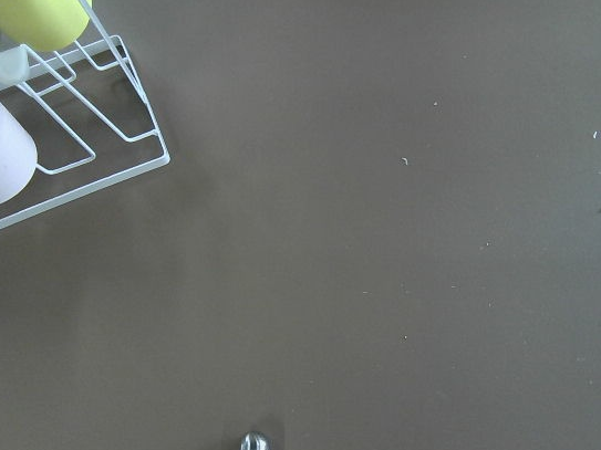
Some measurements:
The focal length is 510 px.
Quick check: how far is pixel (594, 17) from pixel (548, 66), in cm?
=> about 7.6 centimetres
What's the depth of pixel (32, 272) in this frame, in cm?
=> about 43.9 centimetres
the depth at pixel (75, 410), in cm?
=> about 40.9 centimetres
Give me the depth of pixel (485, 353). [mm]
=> about 417 millimetres
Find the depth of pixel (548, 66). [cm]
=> about 48.5 centimetres
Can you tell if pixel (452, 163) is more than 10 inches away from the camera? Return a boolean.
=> true
